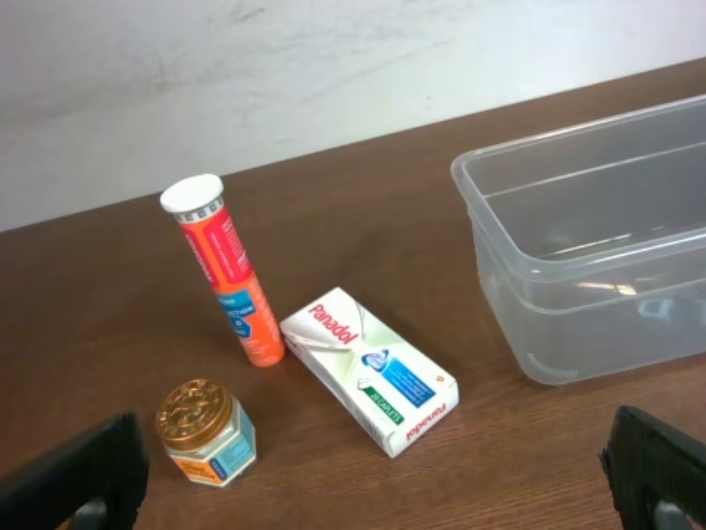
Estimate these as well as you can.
[request] Next, the distance between point x=391, y=436 and point x=574, y=346. I need it in mm. Reply in plain English.
[reply] Going straight from point x=391, y=436 to point x=574, y=346 covers 107 mm.
[request] Depth estimate for point x=24, y=295, please. I need it in mm. Reply in plain English.
[reply] Looking through the camera, point x=24, y=295 is about 484 mm away.
[request] whats closer to the camera point x=391, y=436 or point x=5, y=361
Reply in plain English.
[reply] When point x=391, y=436 and point x=5, y=361 are compared by distance to the camera, the closer is point x=391, y=436.
[request] What's the depth to point x=574, y=346? I need it in mm. Reply in plain English.
[reply] The distance from the camera to point x=574, y=346 comes out to 243 mm.
[request] Find which of point x=633, y=306 and point x=65, y=172 lies farther from the camera. Reply in plain English.
[reply] Between point x=633, y=306 and point x=65, y=172, the more distant from the lens is point x=65, y=172.
[request] From where this photo was taken, how far away is point x=534, y=498? I need it in mm. Reply in plain English.
[reply] The camera sees point x=534, y=498 at a depth of 227 mm.
